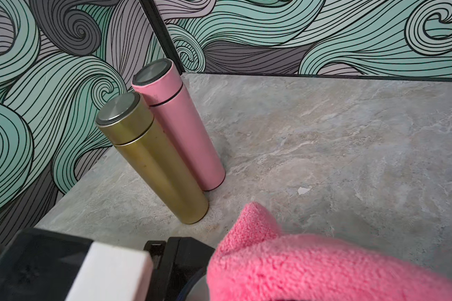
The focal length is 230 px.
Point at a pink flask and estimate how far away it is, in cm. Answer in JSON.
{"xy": [156, 81], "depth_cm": 30.0}
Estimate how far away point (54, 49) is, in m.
0.568
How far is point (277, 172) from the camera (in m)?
0.442
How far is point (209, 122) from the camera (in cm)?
60.3
